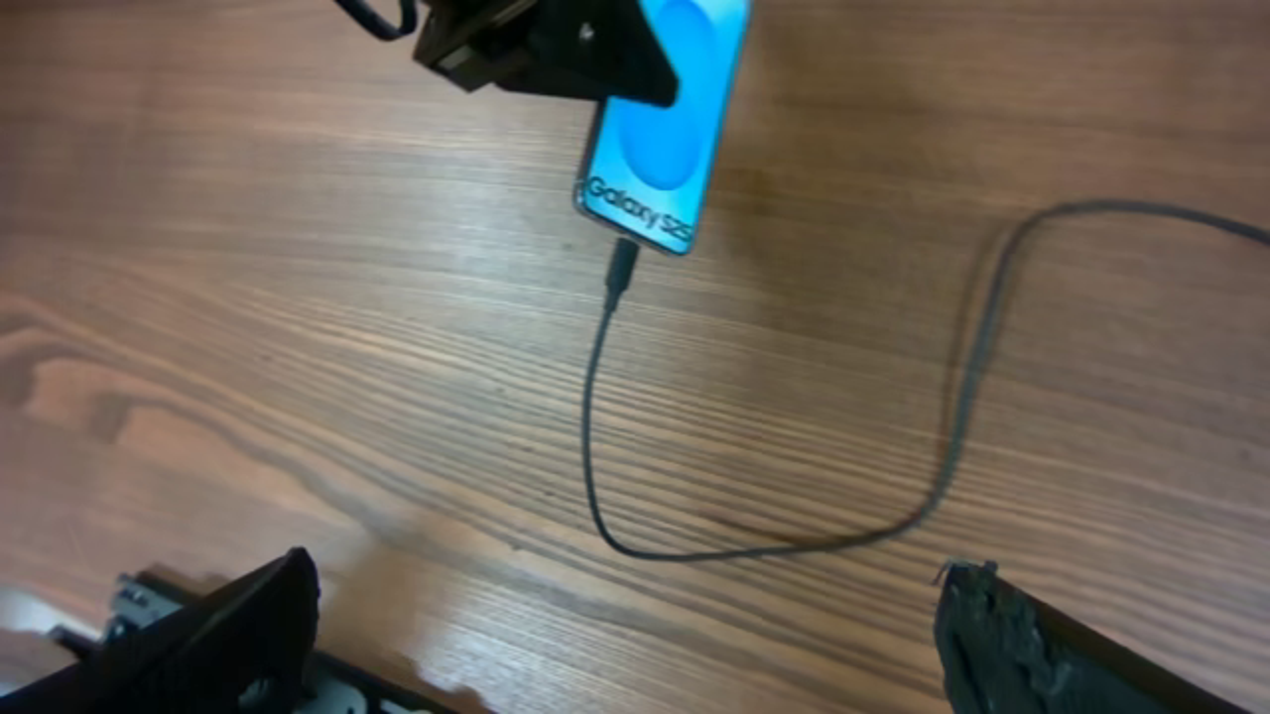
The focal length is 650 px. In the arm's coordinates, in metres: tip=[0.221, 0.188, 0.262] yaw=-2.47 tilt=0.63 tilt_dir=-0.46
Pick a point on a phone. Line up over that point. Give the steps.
Phone: at (649, 147)
Going straight down, the gripper lands at: (776, 483)
Error right in the image ~ -0.046 m
Error up in the image ~ 0.157 m
Image right, in the arm's axes = (cos(yaw), sin(yaw)) = (cos(-2.47), sin(-2.47)) = (-0.783, -0.622)
Image up, in the arm's axes = (-sin(yaw), cos(yaw)) = (0.622, -0.783)
Move = error right * image right + error up * image up = -0.046 * (-0.783, -0.622) + 0.157 * (0.622, -0.783) = (0.134, -0.094) m
Goal = tip + move = (0.221, 0.188) + (0.134, -0.094) = (0.355, 0.094) m
Distance to move = sqrt(0.134**2 + (-0.094)**2) = 0.164 m
Lined up already (within 0.02 m)? 0.164 >= 0.02, so no
